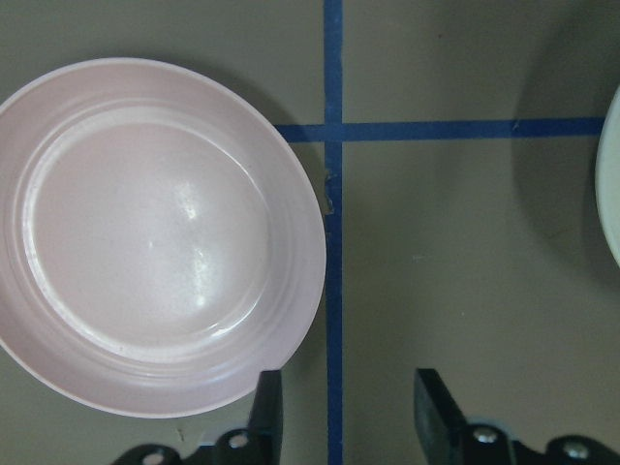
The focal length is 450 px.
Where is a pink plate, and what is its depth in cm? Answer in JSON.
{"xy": [162, 249], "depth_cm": 26.3}
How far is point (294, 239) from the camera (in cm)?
26.1
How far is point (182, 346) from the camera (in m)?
0.28
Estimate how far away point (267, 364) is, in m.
0.27
